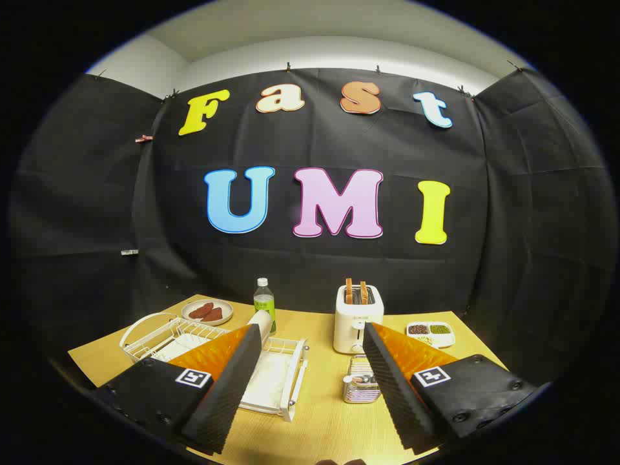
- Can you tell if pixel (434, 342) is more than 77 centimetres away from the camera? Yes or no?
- No
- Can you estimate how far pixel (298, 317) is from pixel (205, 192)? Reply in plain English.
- Around 70.6 centimetres.
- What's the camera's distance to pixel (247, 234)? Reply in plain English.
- Estimated at 81.8 centimetres.
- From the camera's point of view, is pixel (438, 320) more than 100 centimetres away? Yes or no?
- No
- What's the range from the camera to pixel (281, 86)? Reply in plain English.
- I'd estimate 80.4 centimetres.
